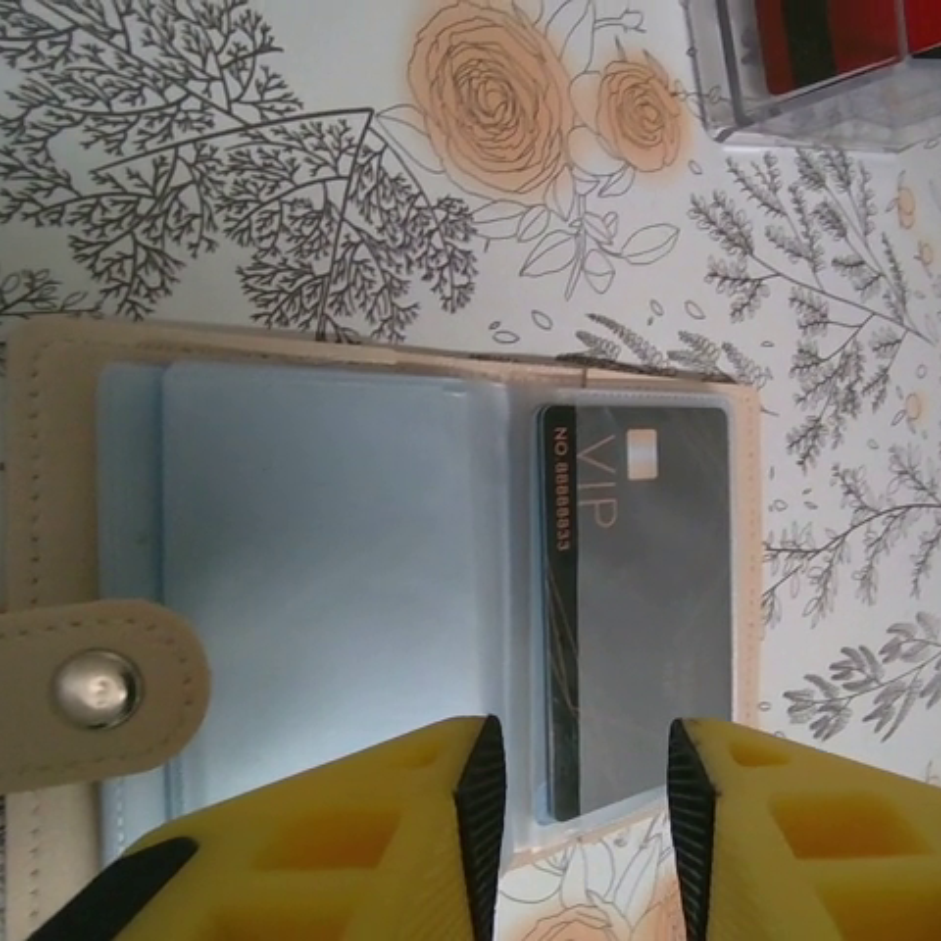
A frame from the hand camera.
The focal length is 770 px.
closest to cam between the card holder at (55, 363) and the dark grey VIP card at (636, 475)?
That's the card holder.
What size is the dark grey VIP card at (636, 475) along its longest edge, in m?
0.085 m.
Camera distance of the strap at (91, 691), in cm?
9.1 cm.
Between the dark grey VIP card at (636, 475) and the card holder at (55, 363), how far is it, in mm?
Just about 107 mm.
